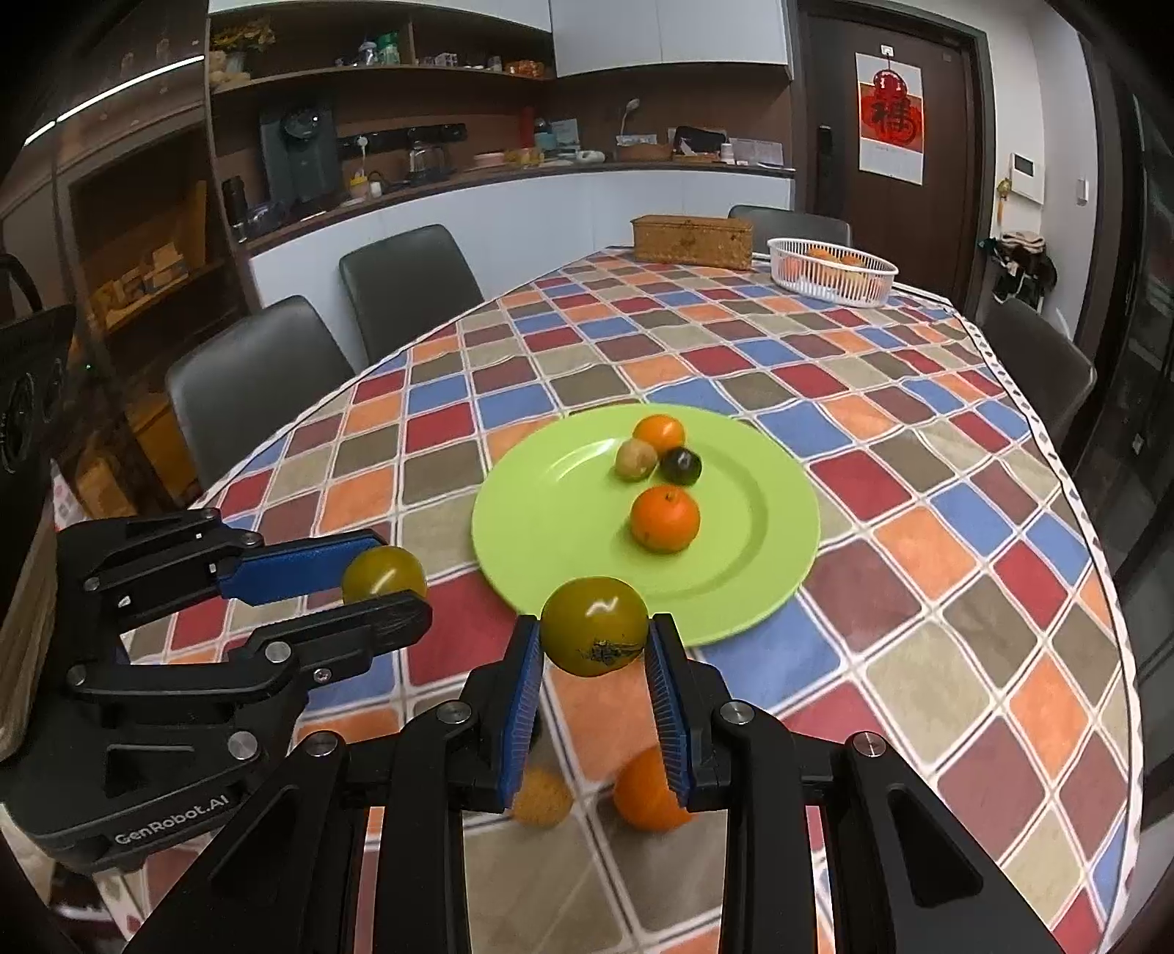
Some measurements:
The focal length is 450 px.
| the small orange at 666,518 vs the white basket nearer | the small orange |
| the small orange at 666,518_width | 4.0 centimetres |
| the wicker box at 679,240 depth from viewpoint | 80.9 centimetres |
